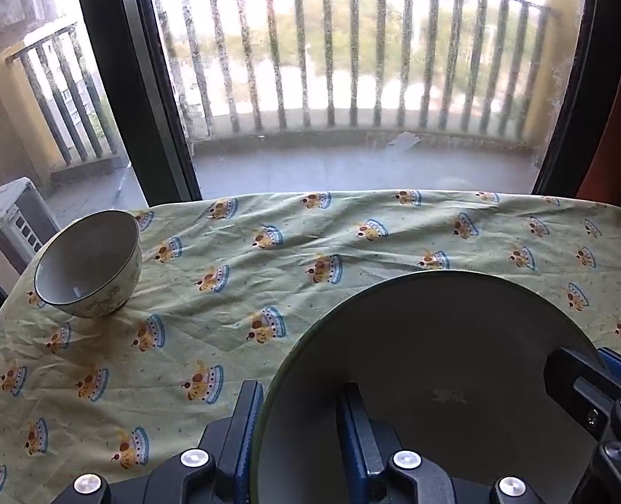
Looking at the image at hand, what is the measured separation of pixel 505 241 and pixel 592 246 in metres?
0.160

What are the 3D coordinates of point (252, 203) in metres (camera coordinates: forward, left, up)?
(0.449, 0.074, 0.063)

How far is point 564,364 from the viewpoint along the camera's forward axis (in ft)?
0.313

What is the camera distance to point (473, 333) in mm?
123

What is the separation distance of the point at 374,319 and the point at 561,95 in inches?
27.52

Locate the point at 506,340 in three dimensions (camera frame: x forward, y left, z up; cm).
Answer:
(12.0, -7.6, -3.2)

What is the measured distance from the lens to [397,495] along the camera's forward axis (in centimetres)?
6.4

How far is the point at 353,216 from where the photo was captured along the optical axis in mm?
427

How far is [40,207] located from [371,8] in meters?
1.527

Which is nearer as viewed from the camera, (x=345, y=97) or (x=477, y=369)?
(x=477, y=369)

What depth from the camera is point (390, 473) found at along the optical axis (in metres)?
0.068

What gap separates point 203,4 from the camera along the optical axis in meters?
0.434

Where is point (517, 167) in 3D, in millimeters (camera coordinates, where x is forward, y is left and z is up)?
(646, -431, 189)

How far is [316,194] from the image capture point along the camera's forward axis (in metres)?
0.456

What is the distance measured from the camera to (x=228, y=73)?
1.722ft

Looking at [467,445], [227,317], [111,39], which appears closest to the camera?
[467,445]

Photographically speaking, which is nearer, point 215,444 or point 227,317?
point 215,444

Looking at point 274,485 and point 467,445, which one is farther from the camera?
point 467,445

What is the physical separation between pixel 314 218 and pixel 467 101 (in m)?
0.393

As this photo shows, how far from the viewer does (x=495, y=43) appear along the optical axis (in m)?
0.475

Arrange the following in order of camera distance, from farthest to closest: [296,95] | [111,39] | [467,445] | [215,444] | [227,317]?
[296,95], [111,39], [227,317], [467,445], [215,444]

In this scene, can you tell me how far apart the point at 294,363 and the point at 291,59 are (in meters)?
0.544

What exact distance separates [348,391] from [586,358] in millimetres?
89
